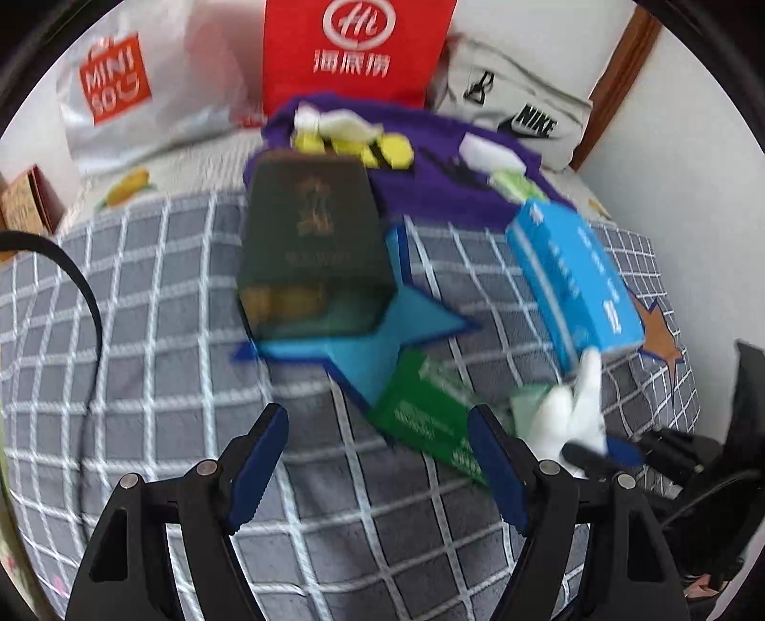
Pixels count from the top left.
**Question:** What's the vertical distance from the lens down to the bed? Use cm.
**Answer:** It's 16.8 cm up.

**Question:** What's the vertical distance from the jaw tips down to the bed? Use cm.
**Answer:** I'd estimate 3.8 cm.

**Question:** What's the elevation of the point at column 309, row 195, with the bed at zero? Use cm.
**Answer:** Its height is 6.1 cm.

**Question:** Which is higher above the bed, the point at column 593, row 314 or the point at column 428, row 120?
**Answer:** It's the point at column 593, row 314.

